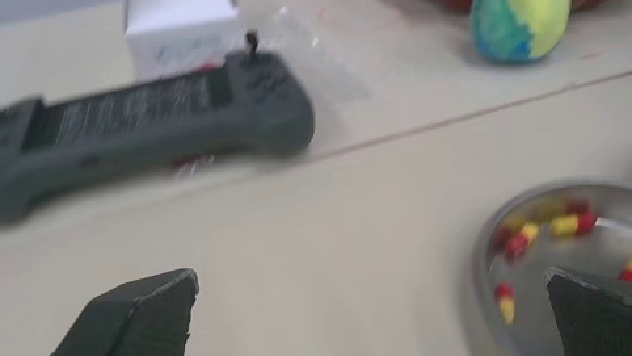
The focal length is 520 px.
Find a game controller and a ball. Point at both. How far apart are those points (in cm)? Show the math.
Game controller: pixel (130, 134), depth ~ 30.1 cm
Ball: pixel (519, 11), depth ~ 34.8 cm
Difference across the image ~ 26.5 cm
Depth difference = 34.8 - 30.1 = 4.7 cm
Straight-line distance = sqrt(difference across the image**2 + depth difference**2) = sqrt(26.5**2 + 4.7**2) = 26.9 cm
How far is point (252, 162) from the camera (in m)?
0.329
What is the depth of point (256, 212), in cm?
29.1
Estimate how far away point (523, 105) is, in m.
0.340
